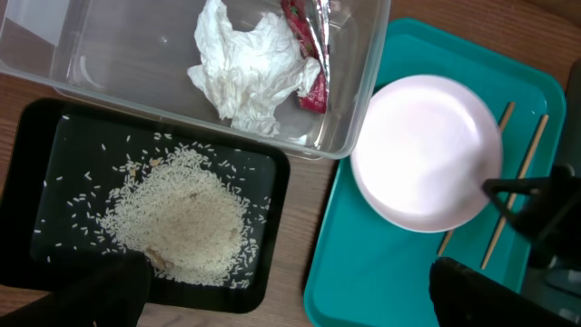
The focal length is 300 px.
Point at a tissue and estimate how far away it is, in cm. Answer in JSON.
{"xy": [252, 71], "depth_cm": 32.7}
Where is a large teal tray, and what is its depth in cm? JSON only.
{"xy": [366, 291], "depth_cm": 38.6}
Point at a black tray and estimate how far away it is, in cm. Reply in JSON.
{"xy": [41, 163], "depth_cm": 31.4}
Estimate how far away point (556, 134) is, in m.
0.42
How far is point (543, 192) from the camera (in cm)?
28.2
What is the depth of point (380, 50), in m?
0.28
